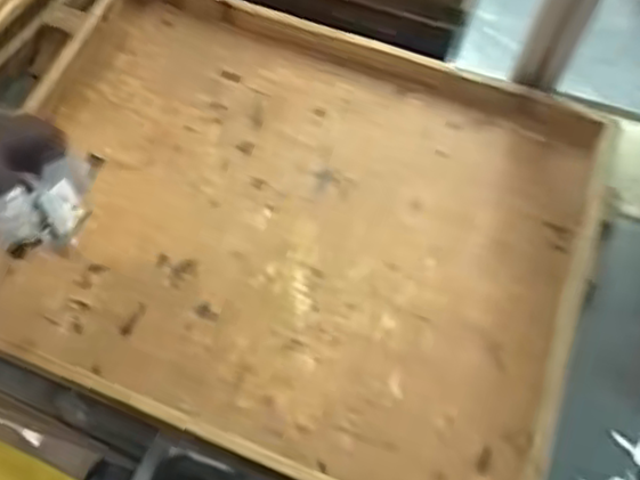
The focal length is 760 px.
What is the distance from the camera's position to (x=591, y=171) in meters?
0.691

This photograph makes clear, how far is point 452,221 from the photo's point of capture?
673mm

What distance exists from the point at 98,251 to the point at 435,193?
29.6cm

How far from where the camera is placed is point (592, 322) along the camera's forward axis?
727 mm

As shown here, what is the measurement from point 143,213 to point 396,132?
0.241 metres

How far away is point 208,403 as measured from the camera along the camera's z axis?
0.574 m

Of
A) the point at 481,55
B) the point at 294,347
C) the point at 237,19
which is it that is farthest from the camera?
the point at 481,55

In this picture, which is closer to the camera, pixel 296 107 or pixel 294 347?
pixel 294 347

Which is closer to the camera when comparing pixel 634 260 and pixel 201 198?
pixel 201 198

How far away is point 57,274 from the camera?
0.618 metres

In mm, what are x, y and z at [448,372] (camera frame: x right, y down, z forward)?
(96, 100, 603)

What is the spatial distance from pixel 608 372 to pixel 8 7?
0.640 meters

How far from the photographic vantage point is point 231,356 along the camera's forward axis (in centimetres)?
59.2

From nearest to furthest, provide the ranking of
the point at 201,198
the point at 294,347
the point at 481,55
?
the point at 294,347 < the point at 201,198 < the point at 481,55

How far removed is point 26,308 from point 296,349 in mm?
220

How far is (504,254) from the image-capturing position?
66.0 centimetres

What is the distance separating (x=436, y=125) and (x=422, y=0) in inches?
8.54

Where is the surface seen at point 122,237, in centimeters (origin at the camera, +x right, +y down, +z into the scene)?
(-17.0, -0.2, 64.2)

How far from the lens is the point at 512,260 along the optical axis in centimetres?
65.7

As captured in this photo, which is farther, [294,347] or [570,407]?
[570,407]

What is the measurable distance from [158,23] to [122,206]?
8.52 inches

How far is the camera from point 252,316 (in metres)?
0.612

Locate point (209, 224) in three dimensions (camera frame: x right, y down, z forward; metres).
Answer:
(-0.097, -0.014, 0.657)
